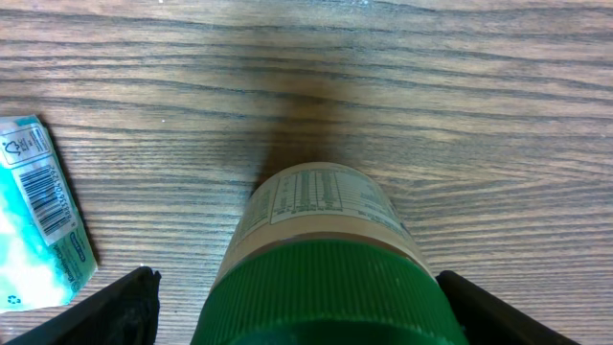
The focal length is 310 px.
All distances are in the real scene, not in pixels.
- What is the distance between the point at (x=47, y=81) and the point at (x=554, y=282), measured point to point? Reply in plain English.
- Going straight from the point at (x=47, y=81) to the point at (x=554, y=282) covers 24.1 centimeters.
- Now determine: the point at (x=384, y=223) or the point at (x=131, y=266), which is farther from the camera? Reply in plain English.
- Out of the point at (x=384, y=223) and the point at (x=131, y=266), the one further from the camera is the point at (x=131, y=266).
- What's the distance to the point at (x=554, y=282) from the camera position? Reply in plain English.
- From where the picture was taken, the point at (x=554, y=282) is about 15.0 centimeters away.
